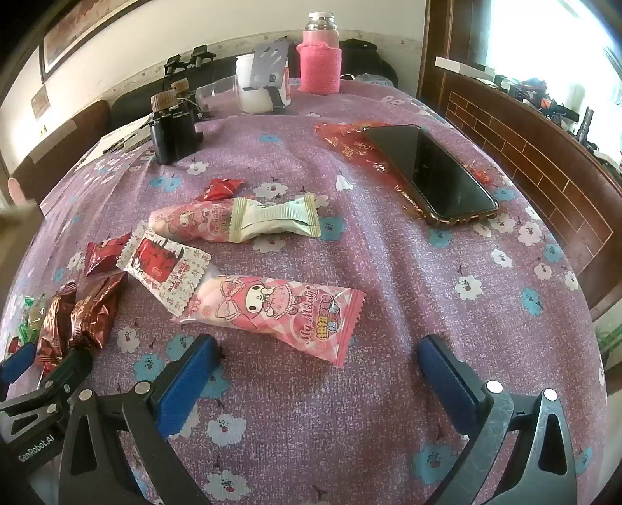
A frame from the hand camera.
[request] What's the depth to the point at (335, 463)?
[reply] About 7.8 cm.
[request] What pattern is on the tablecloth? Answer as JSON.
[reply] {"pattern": "floral"}
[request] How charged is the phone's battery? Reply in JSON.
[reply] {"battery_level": null, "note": "can't tell from the photo"}
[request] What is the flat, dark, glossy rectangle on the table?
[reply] A smartphone
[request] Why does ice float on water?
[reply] Ice is less dense than liquid water because water expands as it freezes.
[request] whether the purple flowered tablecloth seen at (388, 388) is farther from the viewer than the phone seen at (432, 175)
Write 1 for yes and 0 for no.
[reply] 0
